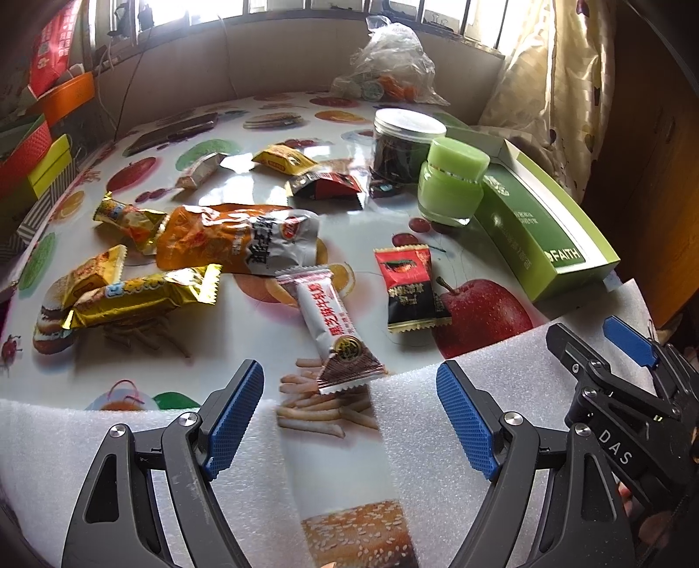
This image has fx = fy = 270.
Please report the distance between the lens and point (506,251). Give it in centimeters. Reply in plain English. From where the picture was taken, point (506,251) is about 19.2 cm away.
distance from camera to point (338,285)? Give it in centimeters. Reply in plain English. Point (338,285) lies at roughly 16.6 cm from the camera.
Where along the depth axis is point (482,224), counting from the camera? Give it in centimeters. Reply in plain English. Measured from the camera, point (482,224) is 21.7 cm away.
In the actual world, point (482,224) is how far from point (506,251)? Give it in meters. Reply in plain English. As the crow flies, point (482,224) to point (506,251) is 0.039 m.
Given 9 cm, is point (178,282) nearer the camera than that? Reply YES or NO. NO
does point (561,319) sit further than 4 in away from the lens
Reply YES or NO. YES
